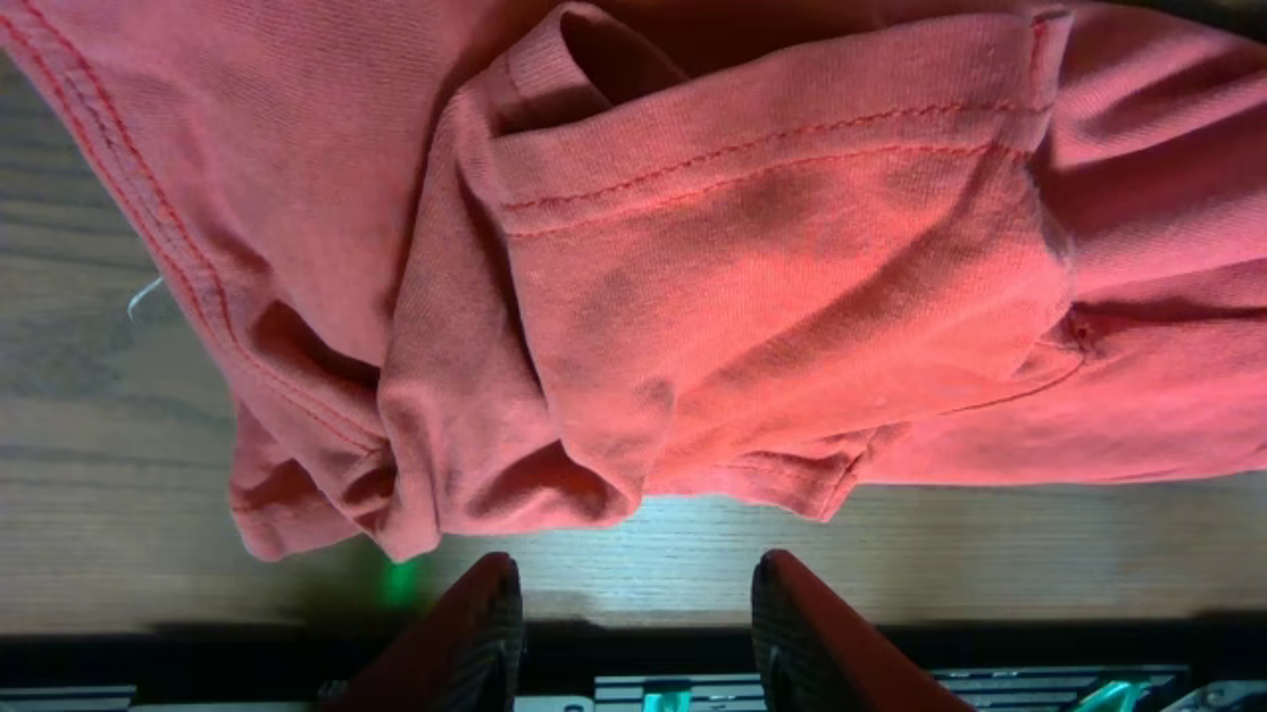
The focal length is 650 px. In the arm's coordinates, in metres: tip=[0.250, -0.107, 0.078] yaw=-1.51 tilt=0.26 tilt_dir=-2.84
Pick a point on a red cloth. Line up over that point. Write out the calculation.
Red cloth: at (763, 250)
Spot straight below the gripper: (616, 318)
Offset right in the picture ≈ 0.031 m
Offset up in the picture ≈ 0.015 m
Picture right, in the arm's axes = (cos(yaw), sin(yaw)) = (cos(-1.51), sin(-1.51)) = (0.061, -0.998)
Picture up, in the arm's axes = (-sin(yaw), cos(yaw)) = (0.998, 0.061)
Move = offset right × picture right + offset up × picture up = 0.031 × (0.061, -0.998) + 0.015 × (0.998, 0.061) = (0.017, -0.030) m
Goal = tip + move = (0.250, -0.107) + (0.017, -0.030) = (0.267, -0.137) m
Length of the move = √(0.017² + (-0.030)²) = 0.034 m
Already lined up (within 0.02 m)? 0.034 ≥ 0.02, so no
